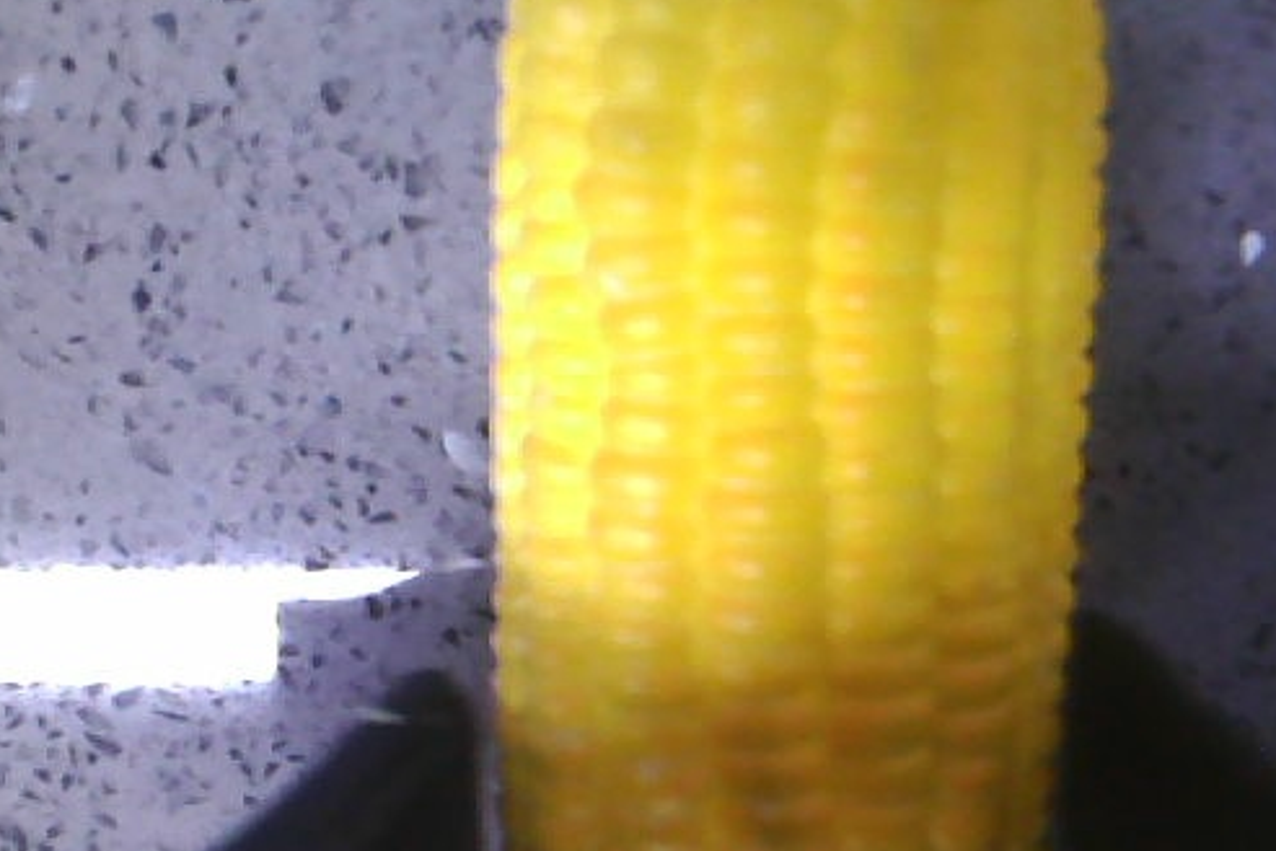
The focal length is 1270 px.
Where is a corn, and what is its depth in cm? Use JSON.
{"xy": [795, 179], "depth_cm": 9.0}
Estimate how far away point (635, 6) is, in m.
0.091
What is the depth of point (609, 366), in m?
0.092
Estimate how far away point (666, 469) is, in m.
0.092
